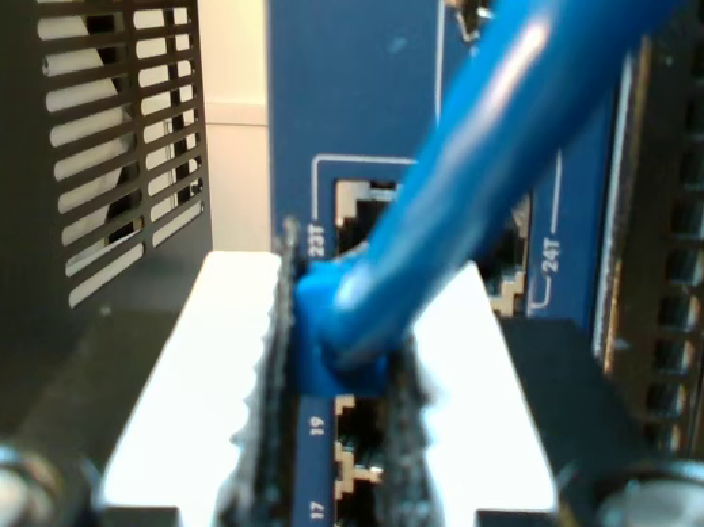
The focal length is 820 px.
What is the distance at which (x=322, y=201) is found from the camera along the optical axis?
0.376ft

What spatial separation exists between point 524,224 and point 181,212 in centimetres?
40.4

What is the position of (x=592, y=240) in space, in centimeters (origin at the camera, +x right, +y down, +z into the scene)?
(3.2, -0.3, 10.9)

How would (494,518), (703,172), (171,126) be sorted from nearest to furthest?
(494,518) → (703,172) → (171,126)

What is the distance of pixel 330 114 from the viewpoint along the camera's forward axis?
0.110 m

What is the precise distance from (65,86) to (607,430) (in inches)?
13.24

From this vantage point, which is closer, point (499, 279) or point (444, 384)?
point (444, 384)

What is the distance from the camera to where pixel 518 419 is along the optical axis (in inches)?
2.92

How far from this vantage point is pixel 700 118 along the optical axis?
93mm

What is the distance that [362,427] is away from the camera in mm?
128

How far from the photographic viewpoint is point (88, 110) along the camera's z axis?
1.247ft

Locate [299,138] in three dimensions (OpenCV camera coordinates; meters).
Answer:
(-0.007, -0.017, 0.112)

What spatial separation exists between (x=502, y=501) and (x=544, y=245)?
0.053 m

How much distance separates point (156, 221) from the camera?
0.461m

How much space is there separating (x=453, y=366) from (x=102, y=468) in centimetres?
3.5

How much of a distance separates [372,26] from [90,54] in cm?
30.7

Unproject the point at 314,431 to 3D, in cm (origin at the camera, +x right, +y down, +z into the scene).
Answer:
(-0.6, 2.6, 12.5)

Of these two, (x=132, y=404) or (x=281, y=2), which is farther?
(x=281, y=2)

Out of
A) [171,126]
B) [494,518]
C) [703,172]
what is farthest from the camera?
[171,126]

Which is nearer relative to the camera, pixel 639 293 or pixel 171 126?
pixel 639 293

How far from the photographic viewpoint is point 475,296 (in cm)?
9.7

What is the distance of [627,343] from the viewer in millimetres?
102
